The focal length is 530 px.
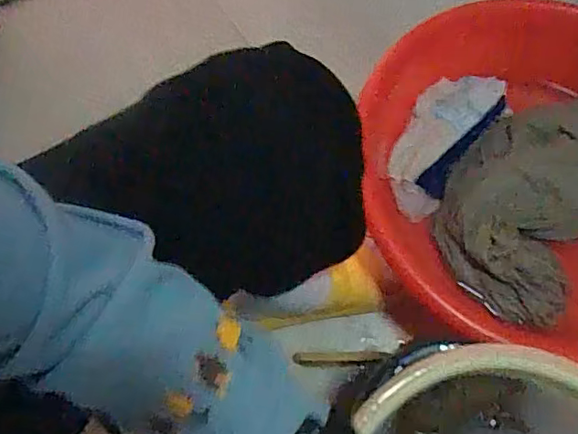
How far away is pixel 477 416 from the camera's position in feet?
1.61

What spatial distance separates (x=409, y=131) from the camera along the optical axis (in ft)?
2.53

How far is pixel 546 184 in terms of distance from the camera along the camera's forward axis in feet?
2.31

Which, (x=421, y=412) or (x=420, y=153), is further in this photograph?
(x=420, y=153)

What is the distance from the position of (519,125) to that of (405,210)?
0.708 ft

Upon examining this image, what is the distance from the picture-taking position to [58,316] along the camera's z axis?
283 mm

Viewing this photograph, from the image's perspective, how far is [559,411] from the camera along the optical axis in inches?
19.29

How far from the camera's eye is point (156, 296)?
0.961 feet

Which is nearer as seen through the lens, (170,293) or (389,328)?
(170,293)

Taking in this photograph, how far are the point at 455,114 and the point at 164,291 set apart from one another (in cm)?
58.7

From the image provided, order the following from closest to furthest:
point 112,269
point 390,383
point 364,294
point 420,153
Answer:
point 112,269 < point 390,383 < point 364,294 < point 420,153

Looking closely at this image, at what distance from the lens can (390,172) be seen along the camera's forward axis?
2.538 feet

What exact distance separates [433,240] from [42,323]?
0.57 meters

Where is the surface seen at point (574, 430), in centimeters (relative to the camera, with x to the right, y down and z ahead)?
(25.7, 19.0, 48.3)

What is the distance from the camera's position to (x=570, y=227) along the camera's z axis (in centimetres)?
70.1

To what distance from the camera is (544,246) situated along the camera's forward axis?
2.339ft

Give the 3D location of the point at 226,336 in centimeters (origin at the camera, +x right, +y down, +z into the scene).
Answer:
(-3.2, 6.3, 30.6)

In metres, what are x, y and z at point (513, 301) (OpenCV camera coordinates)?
(0.295, 0.111, 0.694)

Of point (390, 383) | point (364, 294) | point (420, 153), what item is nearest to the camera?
point (390, 383)

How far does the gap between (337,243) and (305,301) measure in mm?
177

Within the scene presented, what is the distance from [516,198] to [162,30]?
0.72m

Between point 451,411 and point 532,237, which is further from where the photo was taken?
point 532,237

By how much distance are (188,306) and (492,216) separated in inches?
21.04
